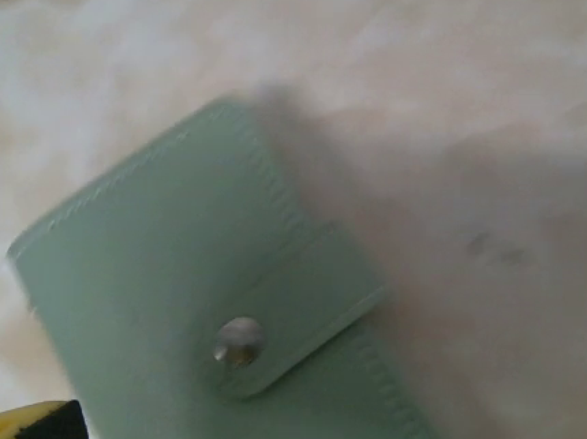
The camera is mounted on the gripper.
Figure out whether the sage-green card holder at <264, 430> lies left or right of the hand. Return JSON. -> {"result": "left"}
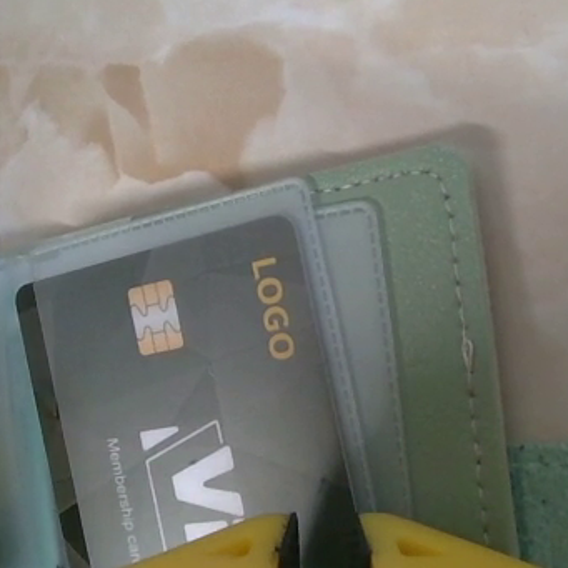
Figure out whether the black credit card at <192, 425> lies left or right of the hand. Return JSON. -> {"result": "left"}
